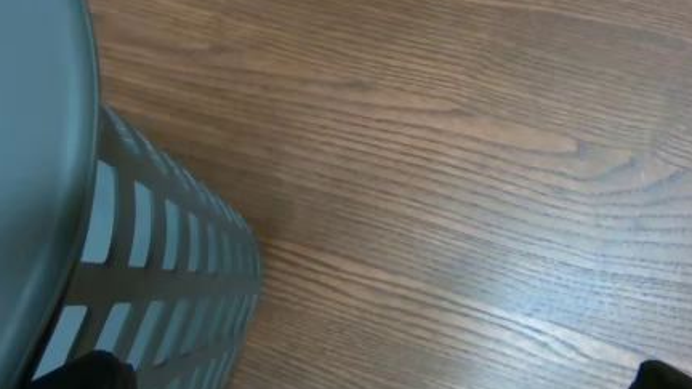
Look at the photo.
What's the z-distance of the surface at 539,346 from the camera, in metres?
0.324 metres
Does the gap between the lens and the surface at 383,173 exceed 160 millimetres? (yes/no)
Yes
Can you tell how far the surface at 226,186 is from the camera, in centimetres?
37.6 centimetres
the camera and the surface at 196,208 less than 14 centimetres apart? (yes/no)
No
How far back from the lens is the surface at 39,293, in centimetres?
8.0 centimetres
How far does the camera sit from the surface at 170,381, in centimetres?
20.9 centimetres
